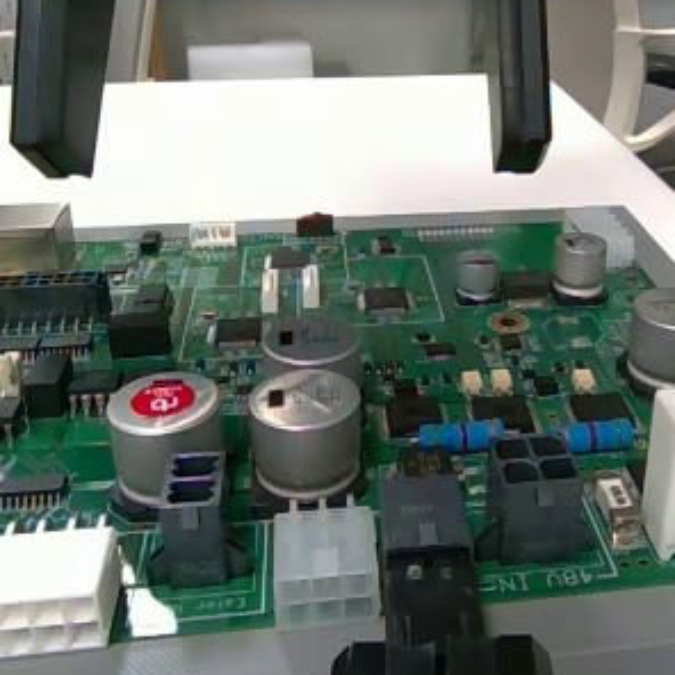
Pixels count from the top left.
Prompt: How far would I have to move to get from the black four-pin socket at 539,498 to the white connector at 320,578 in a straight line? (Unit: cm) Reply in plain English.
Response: The Euclidean distance from the black four-pin socket at 539,498 to the white connector at 320,578 measures 3.2 centimeters.

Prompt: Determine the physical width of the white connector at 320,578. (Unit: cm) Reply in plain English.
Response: For the white connector at 320,578, the width is 1.4 centimeters.

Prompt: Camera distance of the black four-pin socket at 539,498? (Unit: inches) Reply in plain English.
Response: The distance from the camera to the black four-pin socket at 539,498 is 5.1 inches.

